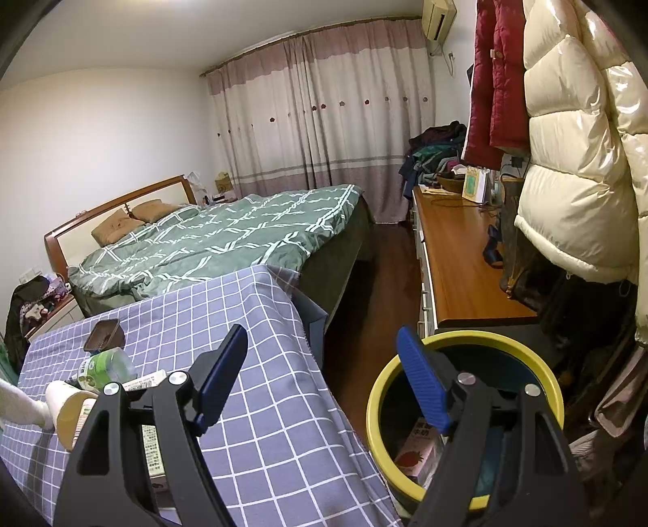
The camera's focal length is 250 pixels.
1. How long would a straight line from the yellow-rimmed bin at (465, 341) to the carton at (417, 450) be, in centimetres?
About 17.8 centimetres.
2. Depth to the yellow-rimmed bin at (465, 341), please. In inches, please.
It's 11.0 inches away.
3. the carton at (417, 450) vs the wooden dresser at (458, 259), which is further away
The wooden dresser is deeper.
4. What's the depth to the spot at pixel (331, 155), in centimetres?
Maybe 267.6 centimetres.
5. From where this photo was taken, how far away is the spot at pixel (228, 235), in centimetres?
It's 129.8 centimetres away.
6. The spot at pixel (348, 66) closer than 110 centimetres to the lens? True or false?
false
